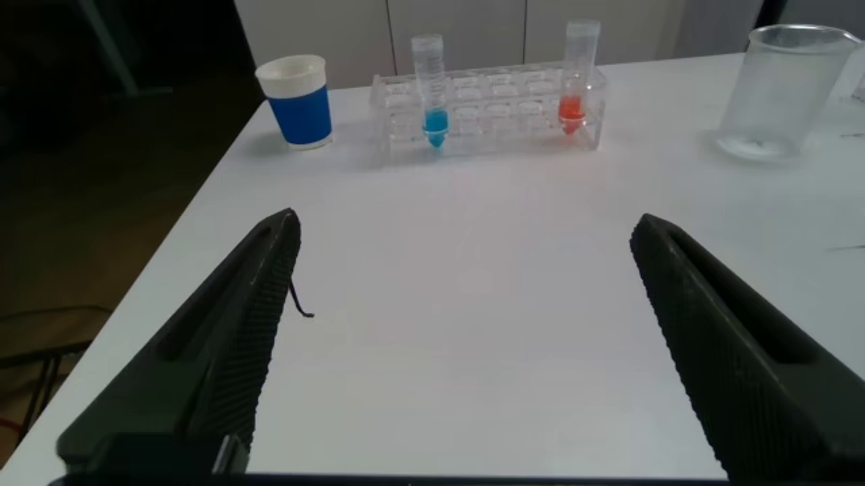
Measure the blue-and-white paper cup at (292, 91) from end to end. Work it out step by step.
Physical size ~ 10.6 cm
Opposite edges: (289, 57), (298, 149)
Apparent size = sqrt((298 - 289)**2 + (149 - 57)**2) = 92 px
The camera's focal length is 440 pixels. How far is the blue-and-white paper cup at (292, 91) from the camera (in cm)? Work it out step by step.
Depth = focal length * physical size / apparent size = 440 * 10.6 / 92 = 50.7 cm
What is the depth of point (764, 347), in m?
0.076
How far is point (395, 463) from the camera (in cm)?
24.0
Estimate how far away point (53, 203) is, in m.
1.981
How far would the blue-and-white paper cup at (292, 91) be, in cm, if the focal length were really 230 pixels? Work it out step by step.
Depth = focal length * physical size / apparent size = 230 * 10.6 / 92 = 26.5 cm
